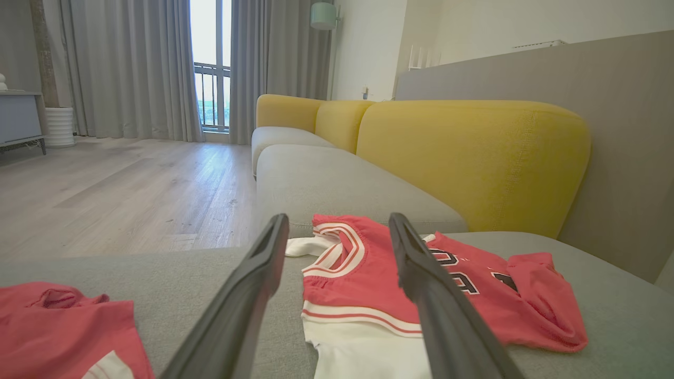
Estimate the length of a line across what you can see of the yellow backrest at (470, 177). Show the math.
True span: about 40.5 cm
Opposite edges: (467, 222), (477, 100)
Span in the image = sqrt((477 - 467)^2 + (222 - 100)^2) = 122 px
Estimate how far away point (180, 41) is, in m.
2.85
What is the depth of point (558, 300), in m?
0.28
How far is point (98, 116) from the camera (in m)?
2.78
